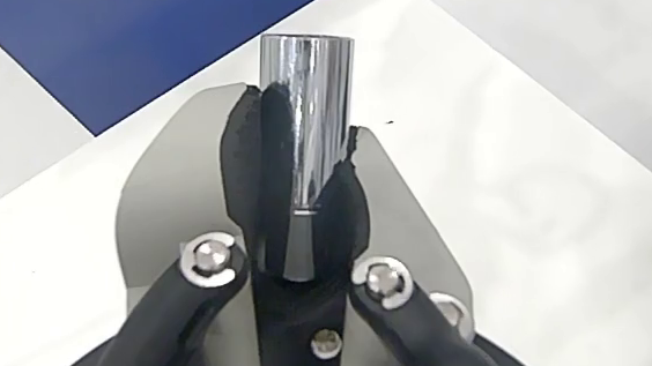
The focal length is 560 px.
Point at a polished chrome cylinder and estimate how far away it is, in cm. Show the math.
Pixel: (303, 71)
Opposite edges: (306, 36), (306, 279)
Apparent span = 279 − 36 = 243 px
Real span ≈ 4.8 cm
Distance from the camera = focal length × real span ÷ apparent span = 560 × 4.8 ÷ 243 = 11.1 cm
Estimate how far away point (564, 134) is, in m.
0.412
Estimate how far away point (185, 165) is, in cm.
9.9
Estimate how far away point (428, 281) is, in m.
0.091
